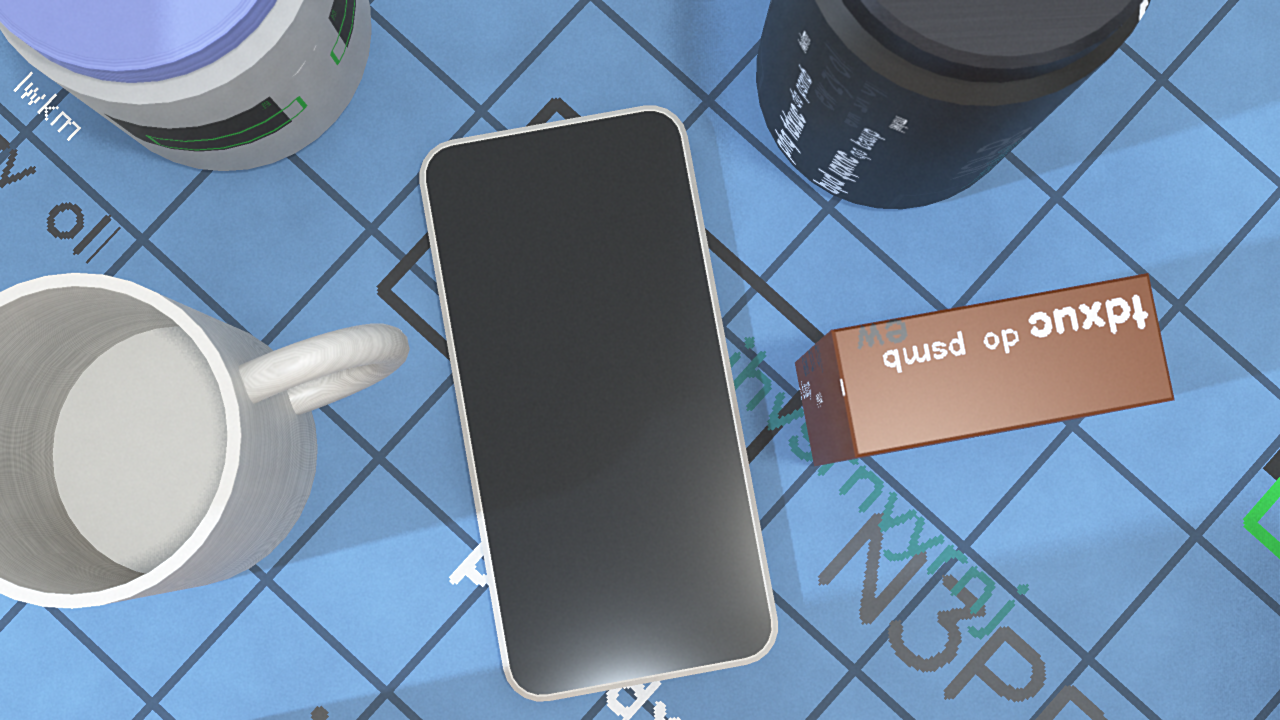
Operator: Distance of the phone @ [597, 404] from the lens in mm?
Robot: 462
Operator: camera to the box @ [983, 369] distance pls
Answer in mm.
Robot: 380
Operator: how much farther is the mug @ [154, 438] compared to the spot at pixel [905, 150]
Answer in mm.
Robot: 69
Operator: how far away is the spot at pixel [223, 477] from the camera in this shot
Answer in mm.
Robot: 378
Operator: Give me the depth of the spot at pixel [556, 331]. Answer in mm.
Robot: 464
